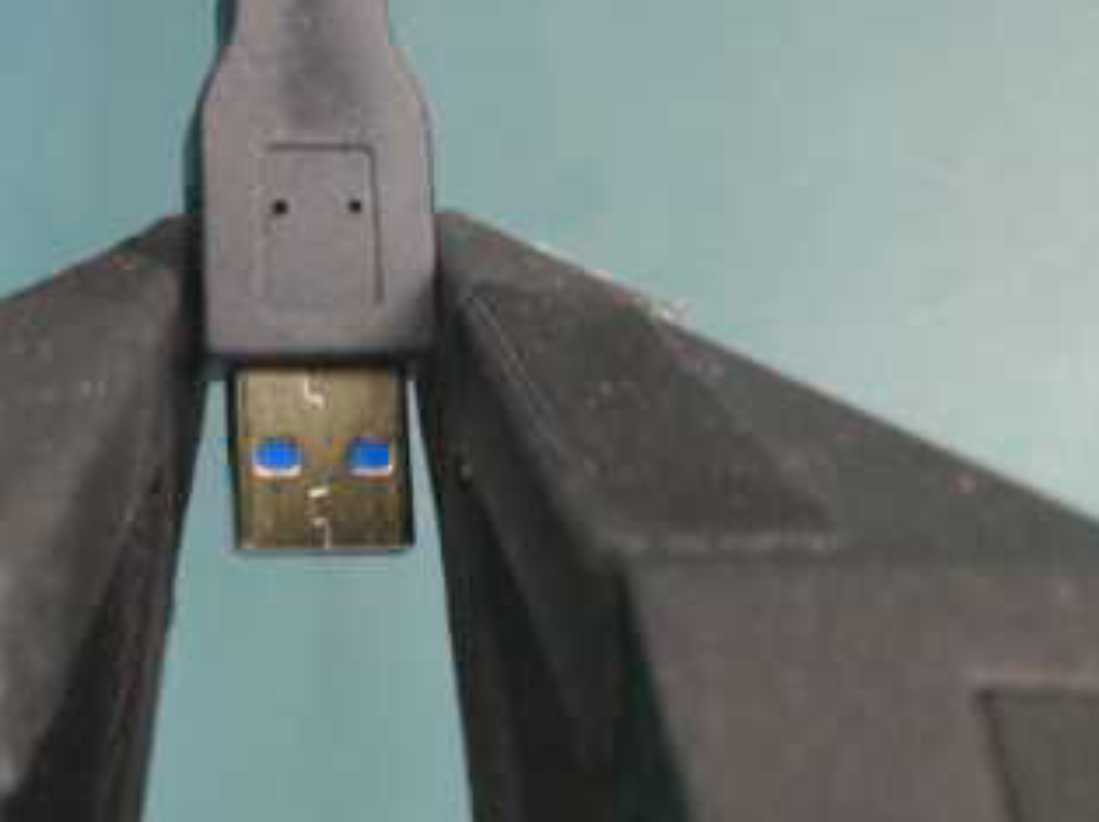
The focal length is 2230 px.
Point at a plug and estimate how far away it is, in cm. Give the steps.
Position in the image: (320, 459)
Endpoints: (232, 459), (407, 459)
Size in pixels = 407 - 232 = 175 px
Actual size ~ 1.0 cm
Distance from the camera = focal length * actual size / size in pixels = 2230 * 1.0 / 175 = 12.7 cm
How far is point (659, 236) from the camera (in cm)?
23.8
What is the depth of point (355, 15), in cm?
13.5
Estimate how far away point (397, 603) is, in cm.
23.2
